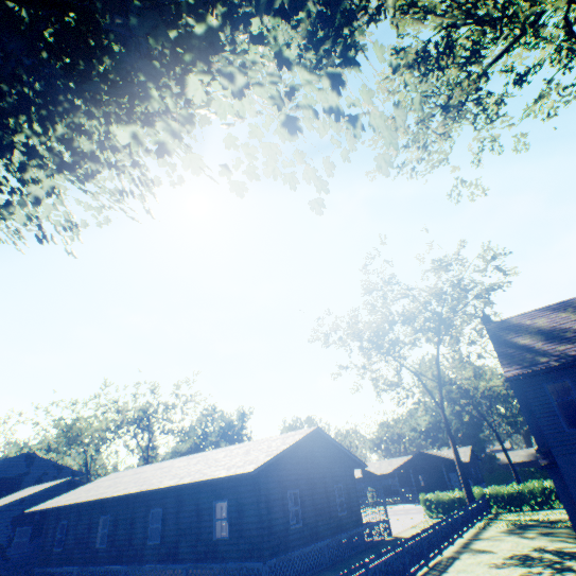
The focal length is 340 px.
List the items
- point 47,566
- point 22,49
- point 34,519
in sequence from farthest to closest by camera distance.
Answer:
point 34,519
point 47,566
point 22,49

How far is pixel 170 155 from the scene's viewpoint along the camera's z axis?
23.2 ft

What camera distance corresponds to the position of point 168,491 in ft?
63.8

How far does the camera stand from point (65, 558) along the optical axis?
2252 cm

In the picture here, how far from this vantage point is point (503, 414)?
4884 cm

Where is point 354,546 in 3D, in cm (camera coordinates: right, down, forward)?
(431, 1656, 2198)

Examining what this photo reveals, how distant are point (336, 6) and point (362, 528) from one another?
26.0m

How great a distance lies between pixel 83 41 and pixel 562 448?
22.6 meters

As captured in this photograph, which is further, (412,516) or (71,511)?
(412,516)

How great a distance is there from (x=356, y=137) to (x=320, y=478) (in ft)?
63.0

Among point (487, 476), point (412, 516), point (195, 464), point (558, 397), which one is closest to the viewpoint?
point (558, 397)

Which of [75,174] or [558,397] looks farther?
[558,397]

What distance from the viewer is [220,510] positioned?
3011 cm

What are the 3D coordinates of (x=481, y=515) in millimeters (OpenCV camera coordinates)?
(15111, 17709, 26567)

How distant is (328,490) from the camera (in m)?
20.5

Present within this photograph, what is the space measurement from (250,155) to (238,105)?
1112 mm

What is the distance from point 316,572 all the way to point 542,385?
46.1 ft

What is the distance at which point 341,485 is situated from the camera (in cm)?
2180

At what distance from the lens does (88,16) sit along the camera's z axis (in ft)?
29.7

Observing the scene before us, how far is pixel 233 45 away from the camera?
756 centimetres

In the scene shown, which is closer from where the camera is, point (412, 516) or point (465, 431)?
point (412, 516)

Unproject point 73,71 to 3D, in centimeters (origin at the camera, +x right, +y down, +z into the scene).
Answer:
(-610, -618, 969)

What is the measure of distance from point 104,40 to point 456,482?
6098cm
